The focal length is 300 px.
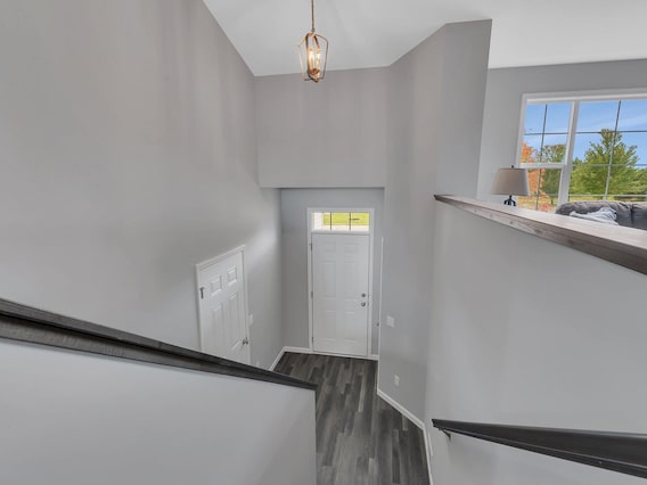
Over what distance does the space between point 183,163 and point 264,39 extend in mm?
1831

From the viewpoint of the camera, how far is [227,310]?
3327 millimetres

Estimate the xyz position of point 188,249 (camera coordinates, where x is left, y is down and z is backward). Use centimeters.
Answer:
(118, 6, -261)

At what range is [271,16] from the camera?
3.01 m

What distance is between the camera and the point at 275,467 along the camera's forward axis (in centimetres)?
161

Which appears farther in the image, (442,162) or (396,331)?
(396,331)

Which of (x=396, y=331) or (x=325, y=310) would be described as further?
(x=325, y=310)

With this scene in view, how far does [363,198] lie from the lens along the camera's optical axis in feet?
15.2

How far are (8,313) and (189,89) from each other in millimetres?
2612

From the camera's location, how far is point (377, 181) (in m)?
3.89

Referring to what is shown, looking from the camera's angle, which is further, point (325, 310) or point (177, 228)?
point (325, 310)

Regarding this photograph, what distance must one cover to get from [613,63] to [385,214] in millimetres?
3404

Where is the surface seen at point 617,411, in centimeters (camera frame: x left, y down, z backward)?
(-65, 37, -67)

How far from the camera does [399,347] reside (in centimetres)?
382

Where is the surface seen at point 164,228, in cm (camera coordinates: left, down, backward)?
(123, -11, -230)

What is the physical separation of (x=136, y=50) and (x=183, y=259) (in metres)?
1.54

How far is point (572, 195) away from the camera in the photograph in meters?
4.26

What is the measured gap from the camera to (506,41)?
10.5ft

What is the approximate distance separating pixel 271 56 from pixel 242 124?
0.87m

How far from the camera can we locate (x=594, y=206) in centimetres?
354

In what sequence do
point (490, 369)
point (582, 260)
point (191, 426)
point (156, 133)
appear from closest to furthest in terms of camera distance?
point (582, 260) < point (191, 426) < point (490, 369) < point (156, 133)

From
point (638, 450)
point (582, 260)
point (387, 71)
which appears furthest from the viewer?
point (387, 71)

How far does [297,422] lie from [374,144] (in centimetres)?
315
